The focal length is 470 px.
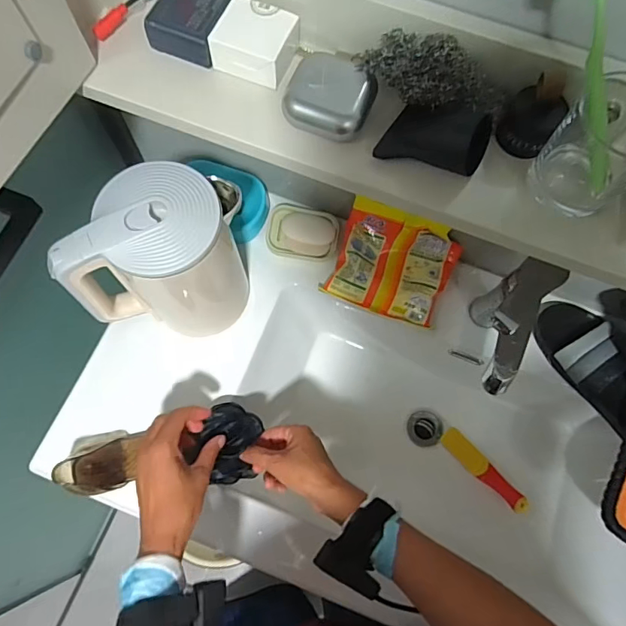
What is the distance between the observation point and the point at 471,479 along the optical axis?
735 mm

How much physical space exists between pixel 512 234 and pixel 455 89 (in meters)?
0.124

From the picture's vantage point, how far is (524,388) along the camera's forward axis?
785 millimetres

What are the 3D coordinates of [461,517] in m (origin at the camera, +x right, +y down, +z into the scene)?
(0.224, 0.309, 0.710)

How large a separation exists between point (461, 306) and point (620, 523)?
1.122 ft

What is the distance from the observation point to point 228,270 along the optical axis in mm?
611

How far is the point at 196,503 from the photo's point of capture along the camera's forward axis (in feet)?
1.556

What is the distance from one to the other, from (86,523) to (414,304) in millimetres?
1063

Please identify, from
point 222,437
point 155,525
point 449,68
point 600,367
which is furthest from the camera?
point 600,367

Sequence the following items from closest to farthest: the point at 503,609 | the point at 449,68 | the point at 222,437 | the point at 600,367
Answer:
the point at 449,68, the point at 503,609, the point at 222,437, the point at 600,367

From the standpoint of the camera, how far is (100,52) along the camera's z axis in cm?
41.2

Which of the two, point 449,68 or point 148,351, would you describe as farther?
point 148,351

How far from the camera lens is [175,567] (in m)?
0.434

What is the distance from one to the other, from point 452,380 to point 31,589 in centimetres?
101.0

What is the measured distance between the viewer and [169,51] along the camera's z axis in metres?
0.406

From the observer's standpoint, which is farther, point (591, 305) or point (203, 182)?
point (591, 305)

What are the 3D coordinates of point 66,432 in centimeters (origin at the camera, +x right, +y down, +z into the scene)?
(-33.3, 16.1, 62.8)

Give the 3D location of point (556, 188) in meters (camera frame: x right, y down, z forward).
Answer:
(0.202, -0.104, 0.388)

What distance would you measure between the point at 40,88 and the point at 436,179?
32.6cm

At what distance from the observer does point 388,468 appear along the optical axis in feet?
2.415

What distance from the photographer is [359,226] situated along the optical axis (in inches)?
27.04

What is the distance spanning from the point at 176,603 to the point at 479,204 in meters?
0.438

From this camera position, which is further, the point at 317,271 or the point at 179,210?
the point at 317,271
